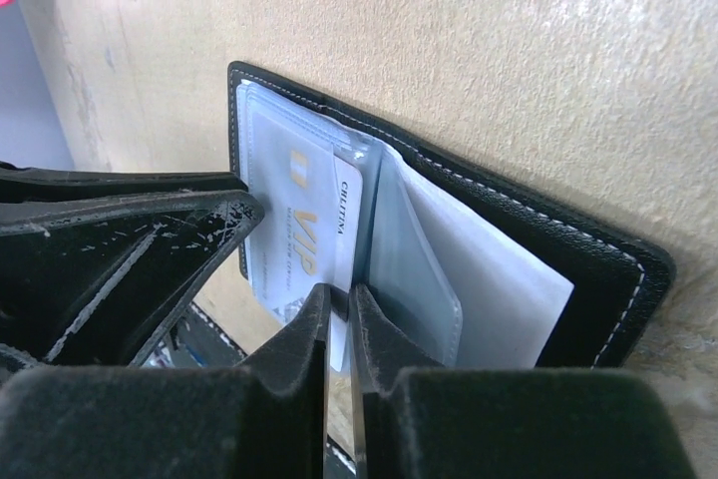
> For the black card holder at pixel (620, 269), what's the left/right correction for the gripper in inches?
right: 2.1 in
